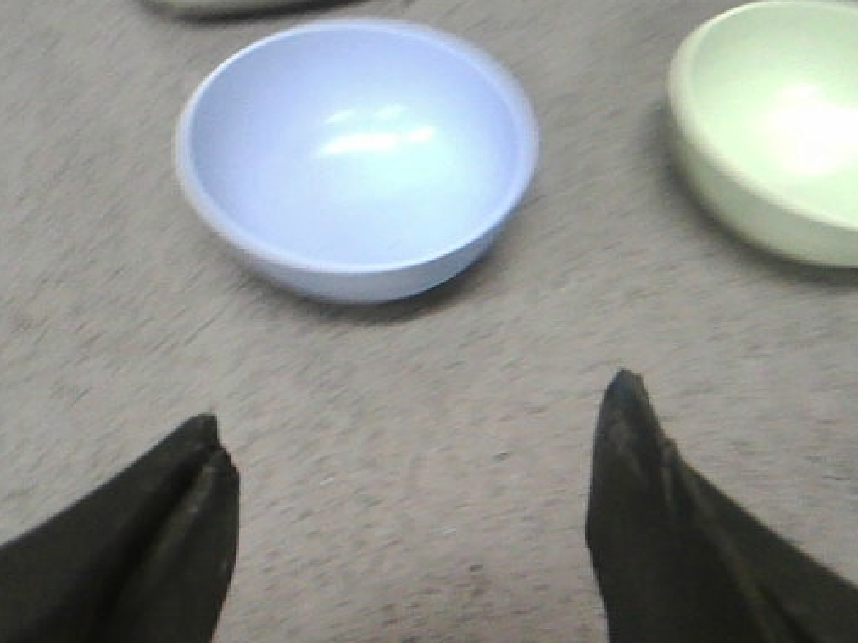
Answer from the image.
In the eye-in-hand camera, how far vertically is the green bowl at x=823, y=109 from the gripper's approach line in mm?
16 millimeters up.
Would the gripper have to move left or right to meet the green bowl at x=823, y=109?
Right.
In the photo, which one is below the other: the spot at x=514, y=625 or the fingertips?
The spot at x=514, y=625.
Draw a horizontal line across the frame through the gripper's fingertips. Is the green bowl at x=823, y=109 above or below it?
Above.
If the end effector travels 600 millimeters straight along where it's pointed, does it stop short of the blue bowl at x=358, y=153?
No.
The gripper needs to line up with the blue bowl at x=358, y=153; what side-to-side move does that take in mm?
27 millimeters to the left.
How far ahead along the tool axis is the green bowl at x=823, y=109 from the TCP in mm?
296 millimeters.
